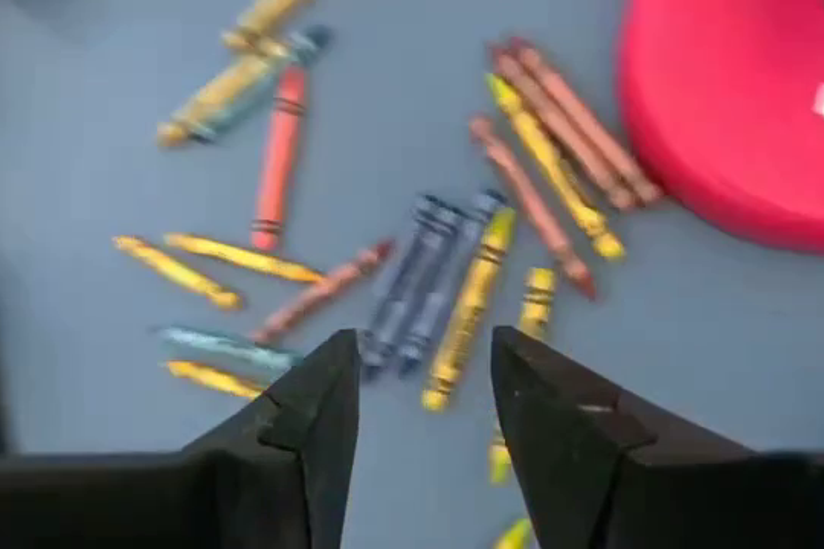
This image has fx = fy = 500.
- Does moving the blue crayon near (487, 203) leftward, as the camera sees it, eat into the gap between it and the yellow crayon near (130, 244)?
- Yes
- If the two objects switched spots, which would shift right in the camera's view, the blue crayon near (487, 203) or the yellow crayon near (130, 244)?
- The yellow crayon
